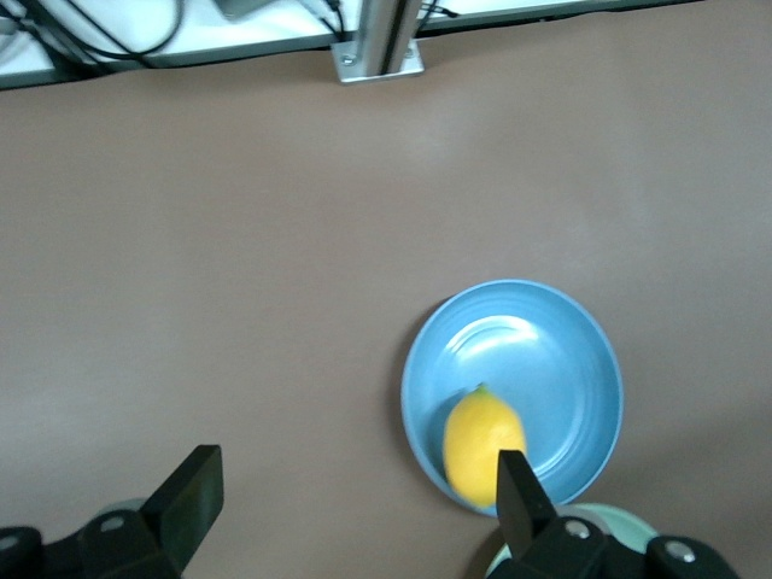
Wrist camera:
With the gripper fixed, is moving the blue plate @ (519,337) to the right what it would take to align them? no
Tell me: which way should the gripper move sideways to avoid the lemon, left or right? left
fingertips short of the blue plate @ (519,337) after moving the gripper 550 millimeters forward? no
